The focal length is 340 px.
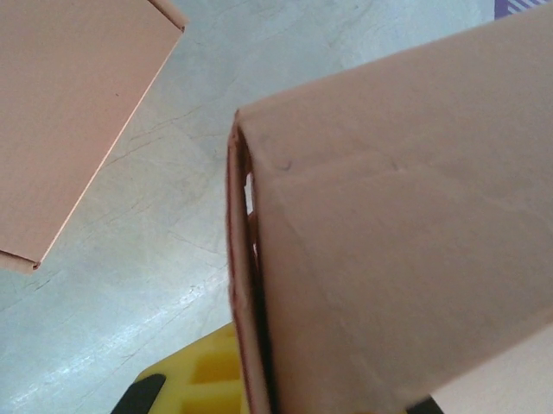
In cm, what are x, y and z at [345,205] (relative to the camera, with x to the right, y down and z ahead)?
(1.5, -0.1, 7.1)

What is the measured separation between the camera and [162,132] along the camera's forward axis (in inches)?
8.88

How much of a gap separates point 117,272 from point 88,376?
0.073 m

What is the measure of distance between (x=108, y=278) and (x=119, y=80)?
12.6 centimetres

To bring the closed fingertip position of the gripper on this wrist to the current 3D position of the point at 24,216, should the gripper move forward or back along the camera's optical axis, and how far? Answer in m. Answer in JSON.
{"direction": "forward", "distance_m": 0.061}

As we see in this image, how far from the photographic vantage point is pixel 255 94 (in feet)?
0.858

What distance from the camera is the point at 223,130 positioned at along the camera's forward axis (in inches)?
9.88

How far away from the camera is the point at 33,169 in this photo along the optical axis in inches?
6.01

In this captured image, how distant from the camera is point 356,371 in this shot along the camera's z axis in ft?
0.182

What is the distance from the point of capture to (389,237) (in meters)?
0.066

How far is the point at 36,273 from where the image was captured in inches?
7.74

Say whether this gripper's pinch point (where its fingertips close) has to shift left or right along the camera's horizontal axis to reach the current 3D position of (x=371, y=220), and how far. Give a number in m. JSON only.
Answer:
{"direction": "right", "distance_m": 0.019}

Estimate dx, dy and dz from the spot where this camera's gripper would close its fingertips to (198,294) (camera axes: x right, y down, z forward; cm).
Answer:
(-5.8, 3.2, 17.0)

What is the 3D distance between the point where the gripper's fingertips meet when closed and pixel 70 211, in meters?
0.128

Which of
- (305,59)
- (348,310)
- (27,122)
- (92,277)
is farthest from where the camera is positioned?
(305,59)

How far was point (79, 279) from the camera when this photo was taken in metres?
0.211

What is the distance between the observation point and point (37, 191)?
0.510ft

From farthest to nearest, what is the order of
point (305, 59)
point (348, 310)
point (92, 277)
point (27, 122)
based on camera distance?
1. point (305, 59)
2. point (92, 277)
3. point (27, 122)
4. point (348, 310)

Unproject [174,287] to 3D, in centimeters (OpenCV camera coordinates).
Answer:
(-7.2, 5.9, 24.9)

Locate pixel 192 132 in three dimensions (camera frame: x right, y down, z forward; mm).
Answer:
(-55, -53, 237)

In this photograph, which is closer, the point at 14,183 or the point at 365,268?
the point at 365,268

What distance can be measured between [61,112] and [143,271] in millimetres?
118

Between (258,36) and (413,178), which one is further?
(258,36)

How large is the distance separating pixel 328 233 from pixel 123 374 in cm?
23.5

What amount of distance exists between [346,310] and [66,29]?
170 millimetres

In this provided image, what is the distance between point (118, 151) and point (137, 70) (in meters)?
0.059

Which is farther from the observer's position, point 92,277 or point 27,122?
point 92,277
